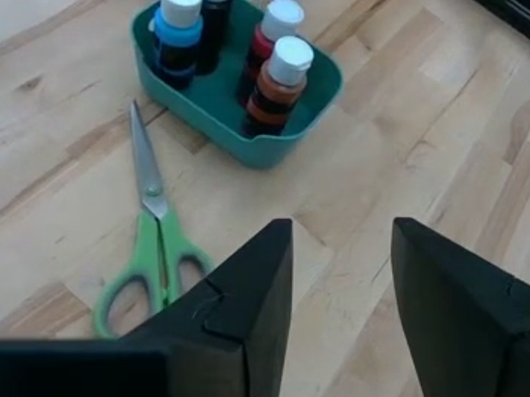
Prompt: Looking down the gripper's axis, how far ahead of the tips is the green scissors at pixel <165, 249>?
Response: Around 7.2 in to go.

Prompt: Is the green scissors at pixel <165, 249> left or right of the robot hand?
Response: Easy: left.

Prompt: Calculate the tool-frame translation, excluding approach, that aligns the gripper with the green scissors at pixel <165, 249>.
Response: It's 4.0 in left and 4.6 in down.

